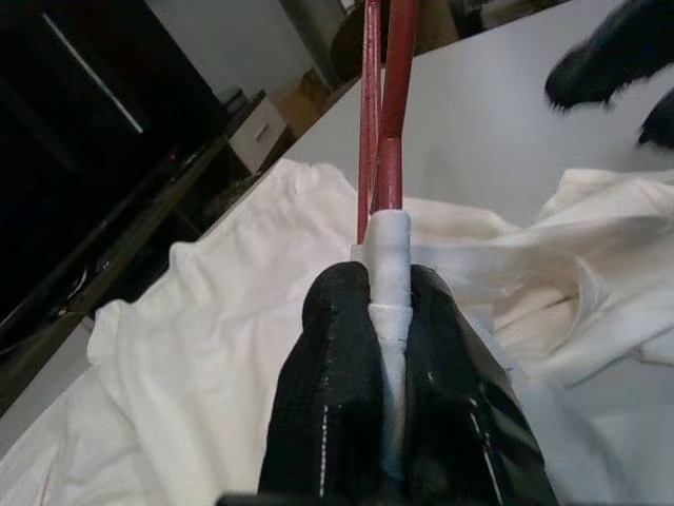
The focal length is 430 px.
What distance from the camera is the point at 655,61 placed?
0.172m

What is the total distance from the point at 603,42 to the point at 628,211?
12.9 centimetres

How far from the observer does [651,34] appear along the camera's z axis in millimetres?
163

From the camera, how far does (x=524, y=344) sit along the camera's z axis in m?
0.228

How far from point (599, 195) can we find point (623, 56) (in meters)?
0.131

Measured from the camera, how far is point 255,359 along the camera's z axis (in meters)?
0.320

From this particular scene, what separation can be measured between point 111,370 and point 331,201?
0.304m

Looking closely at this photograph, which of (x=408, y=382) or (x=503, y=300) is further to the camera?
(x=503, y=300)

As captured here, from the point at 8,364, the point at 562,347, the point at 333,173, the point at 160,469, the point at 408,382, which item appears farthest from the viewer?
the point at 8,364

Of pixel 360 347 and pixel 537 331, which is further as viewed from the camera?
pixel 537 331

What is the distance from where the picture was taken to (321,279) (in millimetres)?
82

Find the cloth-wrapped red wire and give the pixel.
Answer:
(385, 125)

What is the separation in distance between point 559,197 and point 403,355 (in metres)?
0.278

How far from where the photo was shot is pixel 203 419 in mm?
296

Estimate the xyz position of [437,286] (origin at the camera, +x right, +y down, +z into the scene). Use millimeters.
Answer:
(18, 7, 79)

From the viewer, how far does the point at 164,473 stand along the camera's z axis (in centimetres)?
29.4

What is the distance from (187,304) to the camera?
1.720 feet

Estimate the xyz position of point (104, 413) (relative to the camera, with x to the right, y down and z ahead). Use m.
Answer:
(-0.216, 0.150, 0.390)
